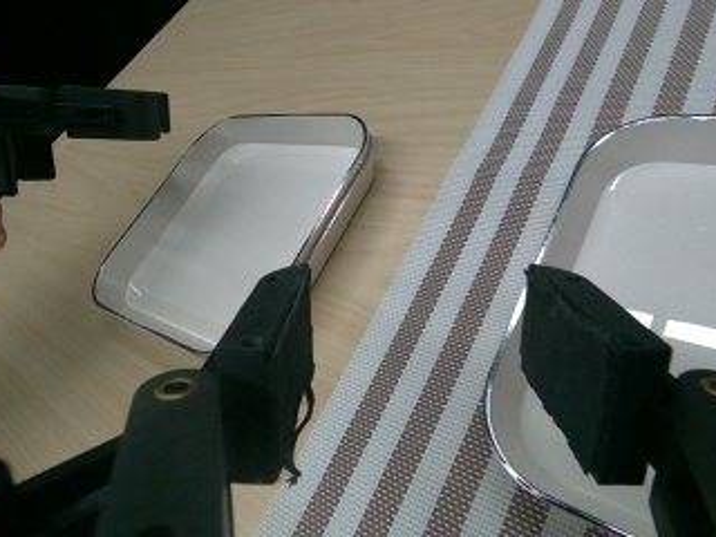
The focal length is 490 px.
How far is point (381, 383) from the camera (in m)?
0.20
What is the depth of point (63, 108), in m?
0.22
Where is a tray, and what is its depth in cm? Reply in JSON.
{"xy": [249, 211], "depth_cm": 30.1}
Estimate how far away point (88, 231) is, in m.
0.39
